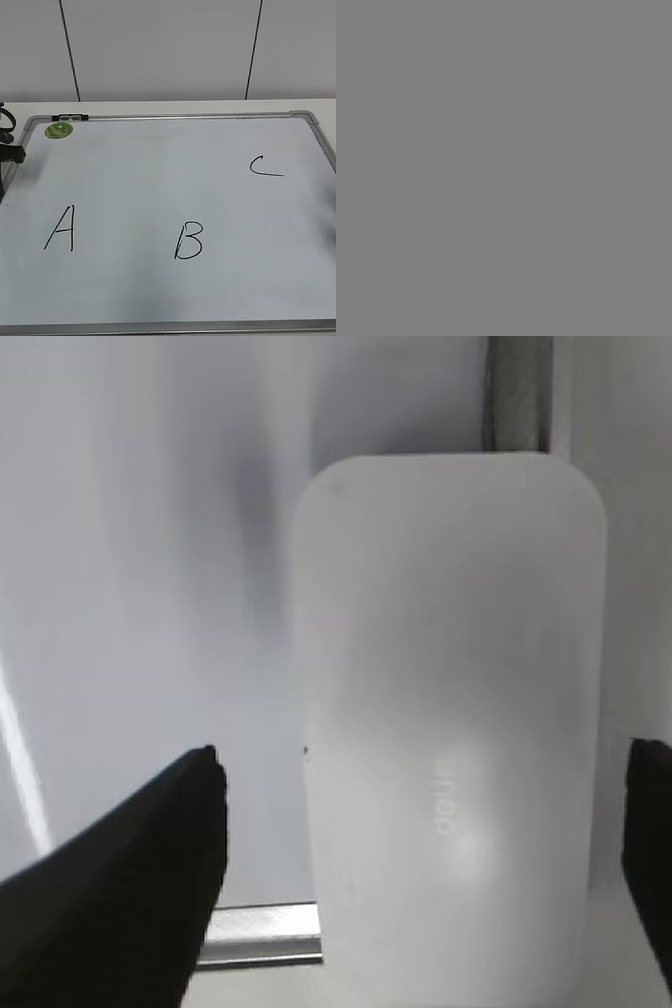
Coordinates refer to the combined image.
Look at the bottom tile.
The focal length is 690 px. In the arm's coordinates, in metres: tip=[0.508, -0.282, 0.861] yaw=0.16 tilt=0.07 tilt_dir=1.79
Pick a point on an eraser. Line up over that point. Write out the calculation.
Eraser: pixel (450, 716)
Where the gripper would land: (423, 728)
Error right in the image ≈ 0.005 m
Error up in the image ≈ 0.002 m
Image right, in the arm's axes = (cos(yaw), sin(yaw)) = (cos(0.16), sin(0.16)) = (0.987, 0.159)
Image up, in the arm's axes = (-sin(yaw), cos(yaw)) = (-0.159, 0.987)
Move = error right · image right + error up · image up = 0.005 · (0.987, 0.159) + 0.002 · (-0.159, 0.987) = (0.005, 0.003) m
New position = tip + move = (0.508, -0.282) + (0.005, 0.003) = (0.513, -0.279) m
Length of the move = √(0.005² + 0.003²) = 0.006 m
Lined up before the move (within 0.02 m)? 0.006 < 0.02, so yes
